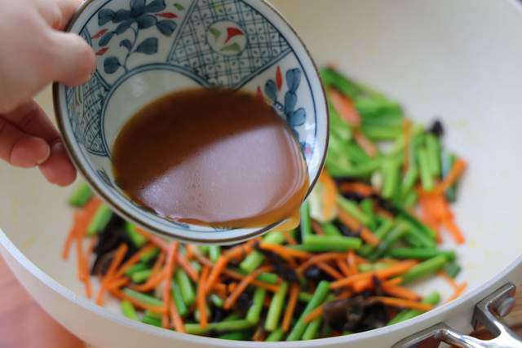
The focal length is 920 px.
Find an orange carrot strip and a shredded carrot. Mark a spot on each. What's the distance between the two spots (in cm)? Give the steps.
Orange carrot strip: pixel (168, 279), depth ≈ 46.5 cm
Shredded carrot: pixel (376, 273), depth ≈ 47.3 cm
Offset in the image plane ≈ 10.6 cm
Depth offset = 47.3 − 46.5 = 0.8 cm
Distance = √(offset in the image plane² + depth offset²) = √(10.6² + 0.8²) = 10.6 cm
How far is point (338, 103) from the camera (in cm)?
55.5
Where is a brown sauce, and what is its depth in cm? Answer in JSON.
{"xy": [212, 160], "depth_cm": 39.4}
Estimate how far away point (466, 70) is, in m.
0.52
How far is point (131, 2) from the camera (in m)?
0.39
